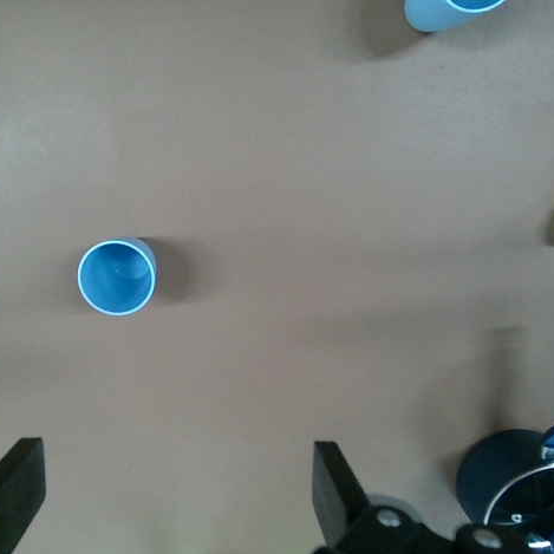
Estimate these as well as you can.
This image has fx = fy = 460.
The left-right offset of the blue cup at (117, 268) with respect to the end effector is 10.4 centimetres to the left.
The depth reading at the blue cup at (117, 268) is 56.9 centimetres.
